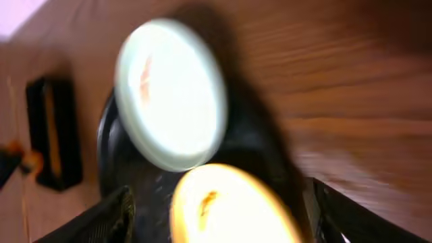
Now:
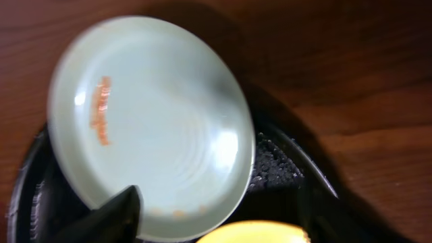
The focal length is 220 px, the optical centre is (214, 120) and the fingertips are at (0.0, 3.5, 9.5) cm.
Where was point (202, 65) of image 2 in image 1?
[198, 61]
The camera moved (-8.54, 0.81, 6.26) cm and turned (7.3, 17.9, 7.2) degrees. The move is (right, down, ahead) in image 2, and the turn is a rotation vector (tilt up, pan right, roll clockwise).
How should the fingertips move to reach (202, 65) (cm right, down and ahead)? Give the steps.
Match in image 1: (198, 61)
Lens distortion: small
Corrected for the turn = (198, 61) rotated by (-7.3, -17.9, -7.2) degrees = (120, 94)
Disparity in x = 120 - 202 = -82 px
Pixels from centre = 120 - 214 = -94 px
Depth = (focal length * move right - pixels from centre * move ahead) / disparity = (220 * (-8.54) - (-94) * 6.26) / (-82) = (-1878.8 - (-588.44)) / (-82) = -1290.36 / (-82) = 15.7 cm
Right of the camera = (x - centre x) * depth / focal length = (202 - 214) * 15.7 / 220 = -0.9 cm
Down from the camera = (y - centre y) * depth / focal length = (65 - 120) * 15.7 / 220 = -3.9 cm
Offset = (right, down, depth) - fingertips = (-0.9, -3.9, 15.7) - (0.0, 3.5, 9.5) = (-0.9, -7.4, 6.2) cm
Between the fingers? no
